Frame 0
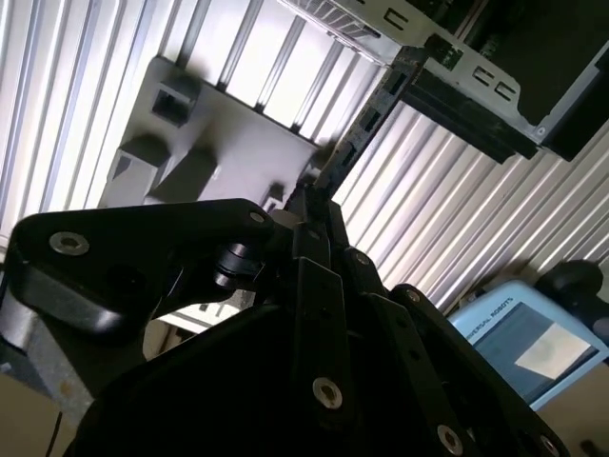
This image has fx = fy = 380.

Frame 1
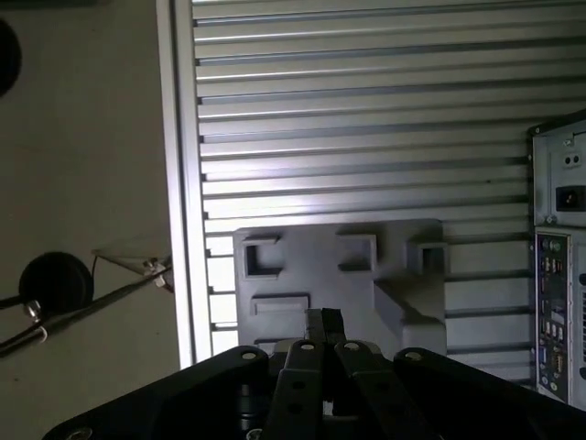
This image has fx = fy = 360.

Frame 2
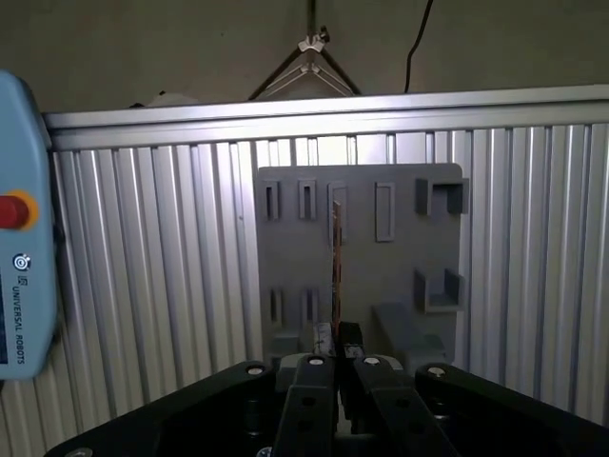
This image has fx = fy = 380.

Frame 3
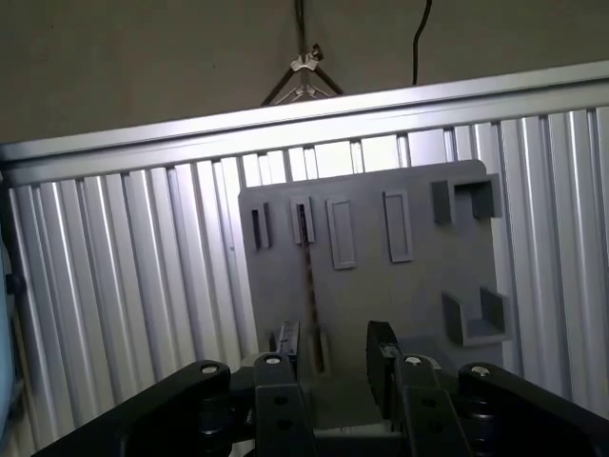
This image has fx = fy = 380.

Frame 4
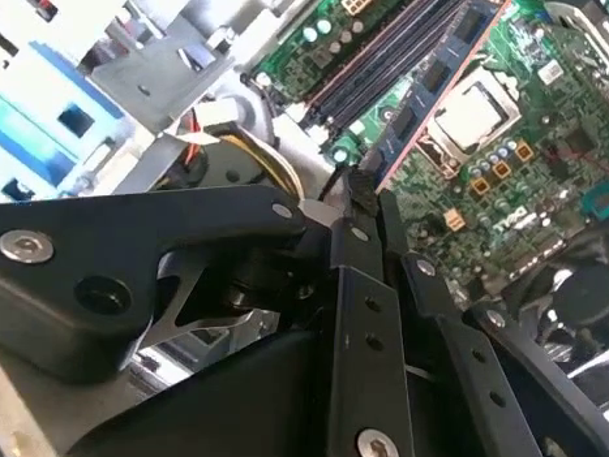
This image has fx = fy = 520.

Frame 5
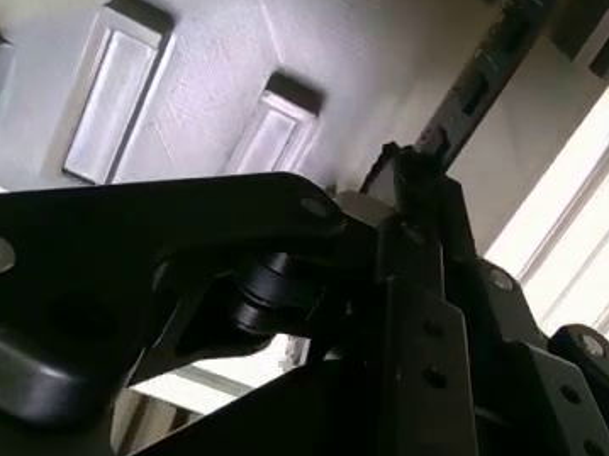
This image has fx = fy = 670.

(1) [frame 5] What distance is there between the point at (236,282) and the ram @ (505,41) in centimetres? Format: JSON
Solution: {"value_cm": 8.6}
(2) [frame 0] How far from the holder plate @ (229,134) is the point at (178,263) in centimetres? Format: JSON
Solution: {"value_cm": 29.2}
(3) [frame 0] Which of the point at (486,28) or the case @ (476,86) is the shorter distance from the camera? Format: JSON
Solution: {"value": "case @ (476,86)"}
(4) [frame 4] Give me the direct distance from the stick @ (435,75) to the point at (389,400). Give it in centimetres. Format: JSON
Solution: {"value_cm": 11.2}
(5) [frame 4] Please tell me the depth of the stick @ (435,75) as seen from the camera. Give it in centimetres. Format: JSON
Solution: {"value_cm": 15.4}
